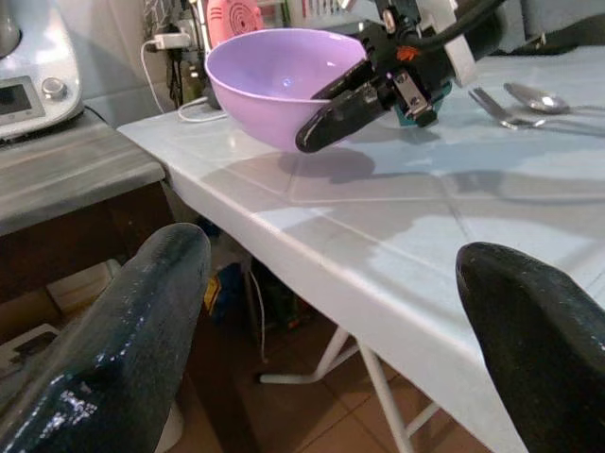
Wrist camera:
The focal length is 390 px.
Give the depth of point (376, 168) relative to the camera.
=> 0.319m
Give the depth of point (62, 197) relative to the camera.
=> 0.391m
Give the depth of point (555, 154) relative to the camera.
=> 0.286m
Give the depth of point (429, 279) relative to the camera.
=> 0.185m
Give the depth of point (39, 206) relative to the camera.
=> 0.381m
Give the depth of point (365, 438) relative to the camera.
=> 0.849m
